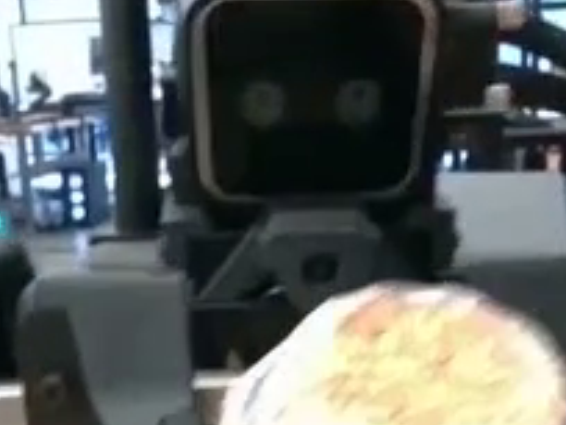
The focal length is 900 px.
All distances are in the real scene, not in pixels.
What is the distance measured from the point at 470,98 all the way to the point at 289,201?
41 millimetres

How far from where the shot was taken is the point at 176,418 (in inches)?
5.08

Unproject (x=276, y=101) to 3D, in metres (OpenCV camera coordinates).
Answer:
(-0.001, -0.020, 0.173)

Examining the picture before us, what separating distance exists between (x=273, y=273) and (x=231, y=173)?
0.070 feet

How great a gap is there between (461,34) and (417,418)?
112mm

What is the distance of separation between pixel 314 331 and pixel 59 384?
0.074 m

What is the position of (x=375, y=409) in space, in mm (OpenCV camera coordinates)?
(8, 17, 78)

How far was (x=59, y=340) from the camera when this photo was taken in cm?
14.4

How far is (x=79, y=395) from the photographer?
0.140 meters

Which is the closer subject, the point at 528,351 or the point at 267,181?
the point at 528,351

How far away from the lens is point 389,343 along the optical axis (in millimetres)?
83

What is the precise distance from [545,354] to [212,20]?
103mm

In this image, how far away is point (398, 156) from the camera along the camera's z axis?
18.0 cm

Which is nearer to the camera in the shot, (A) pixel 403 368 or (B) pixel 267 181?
(A) pixel 403 368

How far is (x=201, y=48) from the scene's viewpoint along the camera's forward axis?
167 millimetres

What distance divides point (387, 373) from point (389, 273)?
0.313 feet

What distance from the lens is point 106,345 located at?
14.0 centimetres

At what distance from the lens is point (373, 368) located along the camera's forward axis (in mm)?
81

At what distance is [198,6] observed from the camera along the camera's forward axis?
165 mm

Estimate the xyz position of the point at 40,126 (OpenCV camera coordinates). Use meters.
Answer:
(-1.409, -0.485, 5.316)
